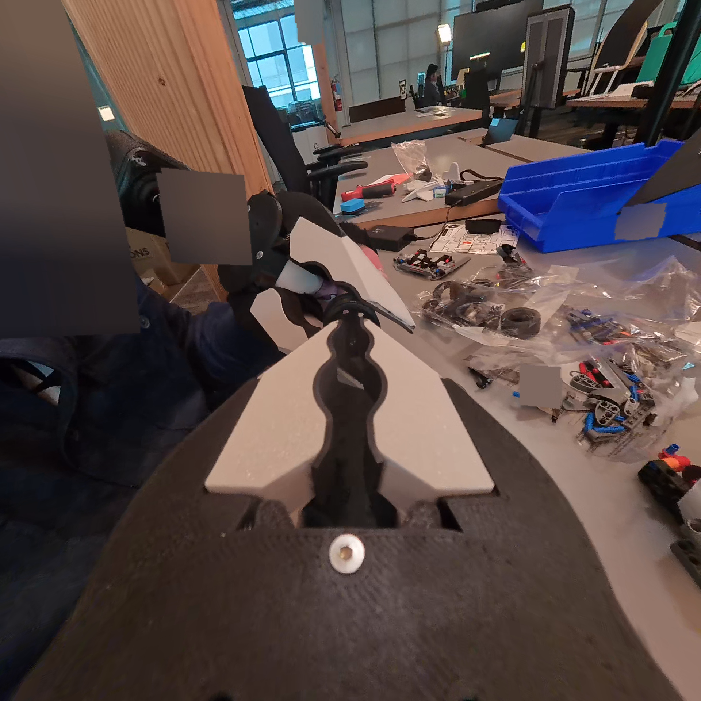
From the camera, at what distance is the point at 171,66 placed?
459 millimetres

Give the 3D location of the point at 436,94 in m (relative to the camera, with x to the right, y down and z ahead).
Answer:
(1.267, -3.752, 4.314)

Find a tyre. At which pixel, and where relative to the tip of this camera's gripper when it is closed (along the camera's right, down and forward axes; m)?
[519, 322], offset (0.202, -0.019, 0.200)

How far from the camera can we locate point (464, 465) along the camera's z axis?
0.225ft

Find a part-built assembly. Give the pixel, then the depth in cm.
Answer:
[428,261], 53.9 cm

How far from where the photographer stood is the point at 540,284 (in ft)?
1.21

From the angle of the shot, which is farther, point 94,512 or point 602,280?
point 602,280

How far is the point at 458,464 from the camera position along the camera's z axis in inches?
2.70

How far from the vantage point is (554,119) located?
4.24 metres

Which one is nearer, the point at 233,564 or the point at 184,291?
the point at 233,564

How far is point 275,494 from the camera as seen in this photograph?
0.06 m

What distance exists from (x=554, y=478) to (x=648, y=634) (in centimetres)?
9.4

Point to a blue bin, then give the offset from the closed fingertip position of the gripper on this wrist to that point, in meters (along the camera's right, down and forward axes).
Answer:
(576, 197), offset (0.343, -0.218, 0.295)

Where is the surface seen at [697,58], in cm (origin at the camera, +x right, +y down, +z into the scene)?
(210.4, -177.0, 178.5)

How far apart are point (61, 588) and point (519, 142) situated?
153.3 centimetres

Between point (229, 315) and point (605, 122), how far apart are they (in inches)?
128.99

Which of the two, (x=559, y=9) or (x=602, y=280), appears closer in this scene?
(x=602, y=280)

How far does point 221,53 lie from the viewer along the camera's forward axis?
516 mm

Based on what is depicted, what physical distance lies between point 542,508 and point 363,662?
0.144ft

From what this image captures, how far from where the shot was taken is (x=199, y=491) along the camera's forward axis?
6.2 centimetres
